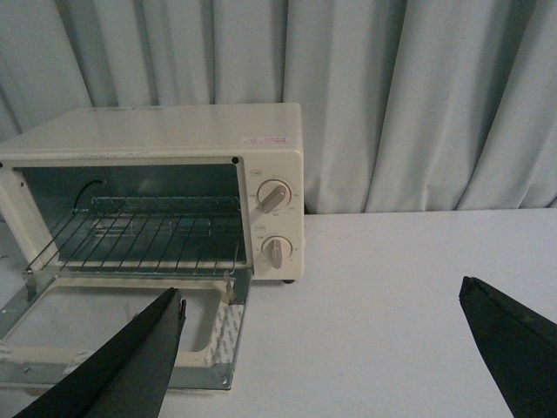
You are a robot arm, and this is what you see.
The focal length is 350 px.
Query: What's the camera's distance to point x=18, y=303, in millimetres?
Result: 456 mm.
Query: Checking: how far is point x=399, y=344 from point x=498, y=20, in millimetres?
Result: 444 mm.
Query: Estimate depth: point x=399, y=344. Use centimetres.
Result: 39.5 cm.
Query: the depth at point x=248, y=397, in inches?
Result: 13.6 in.
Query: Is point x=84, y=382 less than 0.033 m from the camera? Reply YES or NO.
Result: NO.
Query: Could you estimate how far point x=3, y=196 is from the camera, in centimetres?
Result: 39.2 cm.
